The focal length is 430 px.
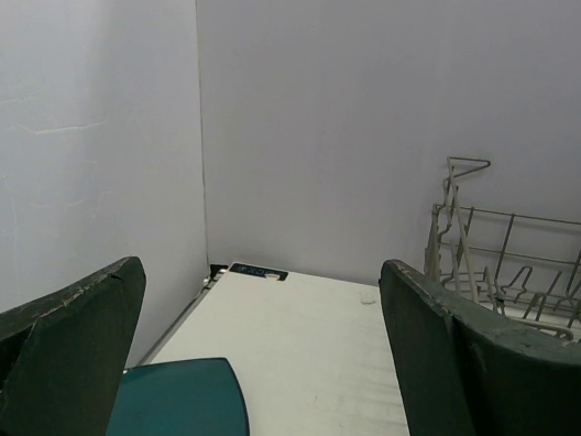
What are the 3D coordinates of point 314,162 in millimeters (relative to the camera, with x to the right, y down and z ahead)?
(39, -94, 731)

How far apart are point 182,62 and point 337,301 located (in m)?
0.455

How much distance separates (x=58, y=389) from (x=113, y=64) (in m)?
0.478

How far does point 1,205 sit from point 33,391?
35.2cm

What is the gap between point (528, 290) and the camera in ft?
2.378

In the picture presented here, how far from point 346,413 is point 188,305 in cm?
37.8

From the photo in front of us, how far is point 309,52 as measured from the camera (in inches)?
26.18

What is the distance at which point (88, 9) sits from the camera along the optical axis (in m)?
0.439

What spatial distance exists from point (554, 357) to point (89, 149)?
0.492 m

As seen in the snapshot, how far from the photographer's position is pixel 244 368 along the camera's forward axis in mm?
580

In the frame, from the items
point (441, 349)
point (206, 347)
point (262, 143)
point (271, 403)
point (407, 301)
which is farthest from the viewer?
point (262, 143)

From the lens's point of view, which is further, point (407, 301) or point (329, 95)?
point (329, 95)

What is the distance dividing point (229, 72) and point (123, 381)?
488 mm

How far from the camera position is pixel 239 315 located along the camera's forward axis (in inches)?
26.98

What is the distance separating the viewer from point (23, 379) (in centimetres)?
7.9

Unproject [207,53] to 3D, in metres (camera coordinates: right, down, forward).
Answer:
(-0.136, -0.269, 0.701)

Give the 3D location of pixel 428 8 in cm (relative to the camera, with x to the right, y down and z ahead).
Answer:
(19.3, -29.3, 60.7)

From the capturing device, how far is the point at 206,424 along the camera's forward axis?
0.468 meters

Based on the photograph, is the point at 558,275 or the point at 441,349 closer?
the point at 441,349

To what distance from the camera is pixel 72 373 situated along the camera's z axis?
0.098m

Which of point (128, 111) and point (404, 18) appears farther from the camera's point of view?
point (404, 18)

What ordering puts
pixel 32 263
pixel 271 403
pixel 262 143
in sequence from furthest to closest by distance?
pixel 262 143, pixel 271 403, pixel 32 263

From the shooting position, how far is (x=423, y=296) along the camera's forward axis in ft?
0.350
